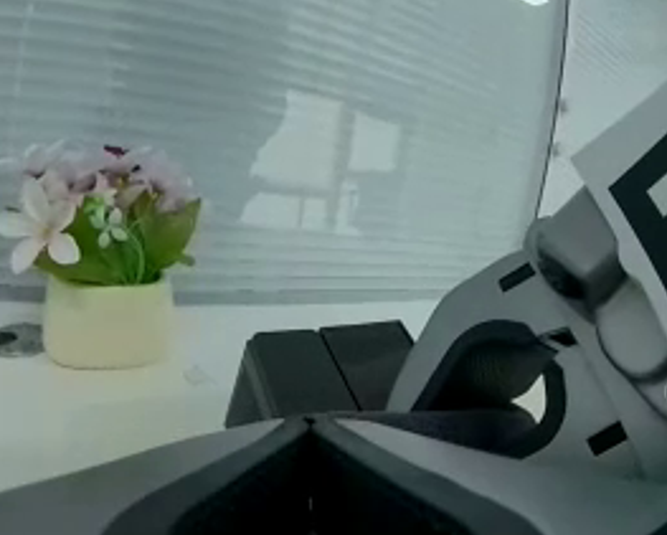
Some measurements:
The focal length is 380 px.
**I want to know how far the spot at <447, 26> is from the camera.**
53.7 centimeters

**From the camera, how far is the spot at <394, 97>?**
53.5 centimeters

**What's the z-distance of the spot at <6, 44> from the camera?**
29.5 centimeters

